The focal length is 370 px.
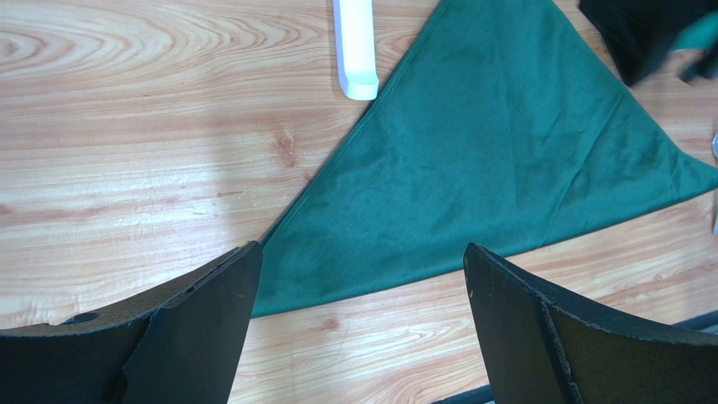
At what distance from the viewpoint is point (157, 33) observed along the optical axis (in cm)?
28.1

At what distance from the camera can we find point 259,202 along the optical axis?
319 mm

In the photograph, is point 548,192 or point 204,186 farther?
point 548,192

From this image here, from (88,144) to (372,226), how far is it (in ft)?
0.791

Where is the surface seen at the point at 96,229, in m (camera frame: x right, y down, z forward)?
(-0.209, 0.019, 0.281)

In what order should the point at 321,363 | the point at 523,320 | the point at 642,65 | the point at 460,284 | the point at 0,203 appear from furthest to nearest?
the point at 460,284, the point at 321,363, the point at 0,203, the point at 642,65, the point at 523,320

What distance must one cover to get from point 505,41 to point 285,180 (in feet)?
0.884

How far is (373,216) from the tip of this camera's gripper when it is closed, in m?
0.204

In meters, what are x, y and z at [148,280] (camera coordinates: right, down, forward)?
(-0.176, 0.062, 0.296)

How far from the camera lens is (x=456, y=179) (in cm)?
37.7

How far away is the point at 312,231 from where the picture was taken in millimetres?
334

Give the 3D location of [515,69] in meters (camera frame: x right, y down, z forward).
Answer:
(0.162, -0.145, 0.386)

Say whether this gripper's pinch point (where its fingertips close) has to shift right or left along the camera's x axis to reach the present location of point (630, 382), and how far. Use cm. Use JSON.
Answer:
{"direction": "right", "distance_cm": 4.3}

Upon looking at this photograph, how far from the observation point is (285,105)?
0.317 meters

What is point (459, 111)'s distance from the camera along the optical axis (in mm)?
370

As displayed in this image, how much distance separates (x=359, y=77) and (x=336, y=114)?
0.129ft

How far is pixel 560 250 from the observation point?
17.10 inches

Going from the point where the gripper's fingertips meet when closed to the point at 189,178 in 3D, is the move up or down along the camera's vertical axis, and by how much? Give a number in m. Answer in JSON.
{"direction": "up", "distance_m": 0.041}

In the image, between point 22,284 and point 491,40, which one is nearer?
point 22,284

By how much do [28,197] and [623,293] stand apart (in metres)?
0.639

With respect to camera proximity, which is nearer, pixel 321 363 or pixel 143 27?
pixel 143 27

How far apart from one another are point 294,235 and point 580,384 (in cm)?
28.0

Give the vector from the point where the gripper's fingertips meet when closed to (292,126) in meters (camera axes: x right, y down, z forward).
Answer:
(-0.062, -0.088, 0.172)

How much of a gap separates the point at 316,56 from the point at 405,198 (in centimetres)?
15.5

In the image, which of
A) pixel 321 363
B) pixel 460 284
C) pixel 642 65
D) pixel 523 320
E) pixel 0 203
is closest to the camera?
pixel 523 320

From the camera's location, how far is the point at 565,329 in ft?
0.246

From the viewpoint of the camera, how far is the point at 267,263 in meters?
0.323
